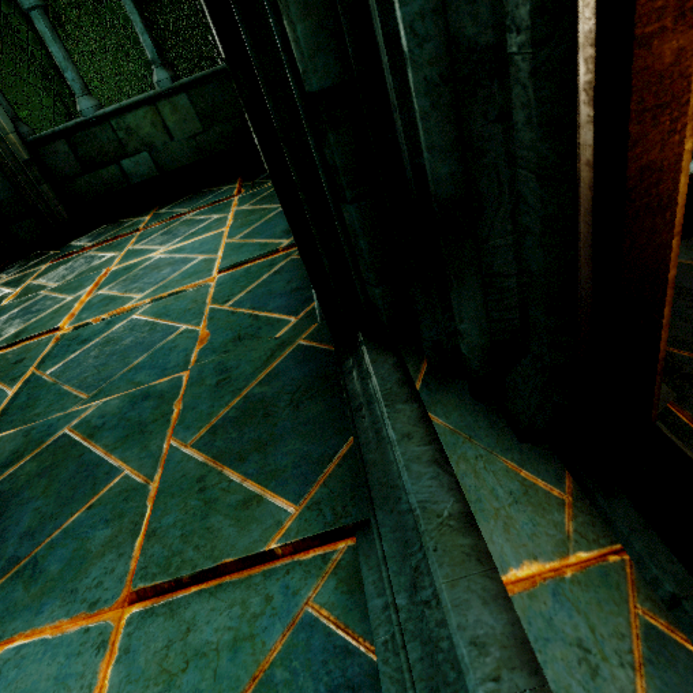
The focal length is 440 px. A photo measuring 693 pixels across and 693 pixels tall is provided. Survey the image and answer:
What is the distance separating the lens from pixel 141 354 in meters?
2.41

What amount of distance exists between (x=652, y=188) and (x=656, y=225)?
0.20 feet

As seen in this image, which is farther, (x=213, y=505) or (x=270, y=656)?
(x=213, y=505)

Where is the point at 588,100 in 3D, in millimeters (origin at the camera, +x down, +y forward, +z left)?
(-317, 557, -310)

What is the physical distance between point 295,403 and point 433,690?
3.14ft

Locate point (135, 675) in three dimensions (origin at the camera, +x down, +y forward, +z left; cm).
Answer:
(77, 104, 49)

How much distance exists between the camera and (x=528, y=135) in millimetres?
737

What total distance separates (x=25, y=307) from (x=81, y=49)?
1572 centimetres

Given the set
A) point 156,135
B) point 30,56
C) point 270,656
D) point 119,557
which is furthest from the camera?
point 30,56

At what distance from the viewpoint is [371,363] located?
1.44 metres

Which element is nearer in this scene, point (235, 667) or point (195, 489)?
point (235, 667)

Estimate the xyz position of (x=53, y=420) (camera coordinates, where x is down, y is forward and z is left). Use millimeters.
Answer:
(353, 2071, 1401)

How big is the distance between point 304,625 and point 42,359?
257cm

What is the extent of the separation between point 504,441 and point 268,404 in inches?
35.1

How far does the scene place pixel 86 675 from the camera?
3.51 feet

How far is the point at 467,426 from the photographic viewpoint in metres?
1.13

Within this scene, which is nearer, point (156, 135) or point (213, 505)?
point (213, 505)

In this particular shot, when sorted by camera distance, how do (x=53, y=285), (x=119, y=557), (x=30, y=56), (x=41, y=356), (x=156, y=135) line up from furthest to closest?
(x=30, y=56) → (x=156, y=135) → (x=53, y=285) → (x=41, y=356) → (x=119, y=557)

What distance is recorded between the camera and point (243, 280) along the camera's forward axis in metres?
2.76

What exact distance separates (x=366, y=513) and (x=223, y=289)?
1955mm

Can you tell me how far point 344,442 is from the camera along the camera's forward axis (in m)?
1.38

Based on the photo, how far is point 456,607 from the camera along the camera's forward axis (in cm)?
81

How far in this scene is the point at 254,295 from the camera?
253 cm
